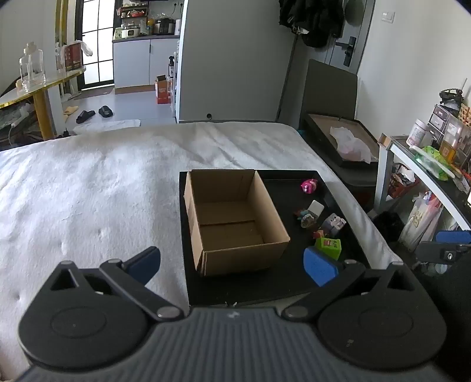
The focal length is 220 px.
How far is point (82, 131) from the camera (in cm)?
158.0
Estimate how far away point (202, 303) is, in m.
0.345
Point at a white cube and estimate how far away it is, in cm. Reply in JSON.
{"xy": [316, 208], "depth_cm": 54.4}
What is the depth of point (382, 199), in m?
0.745
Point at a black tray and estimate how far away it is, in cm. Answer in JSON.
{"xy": [294, 276], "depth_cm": 41.0}
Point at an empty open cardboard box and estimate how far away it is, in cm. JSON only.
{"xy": [232, 217], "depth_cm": 48.5}
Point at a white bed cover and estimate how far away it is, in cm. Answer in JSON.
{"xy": [88, 182], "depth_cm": 53.5}
